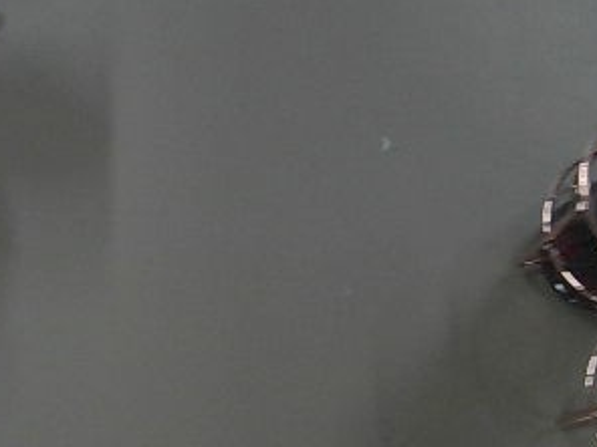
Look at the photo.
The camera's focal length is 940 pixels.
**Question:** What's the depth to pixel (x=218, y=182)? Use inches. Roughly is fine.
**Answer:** 20

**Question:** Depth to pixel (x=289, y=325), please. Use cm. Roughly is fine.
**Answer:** 48

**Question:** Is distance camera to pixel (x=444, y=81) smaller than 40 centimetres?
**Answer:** No

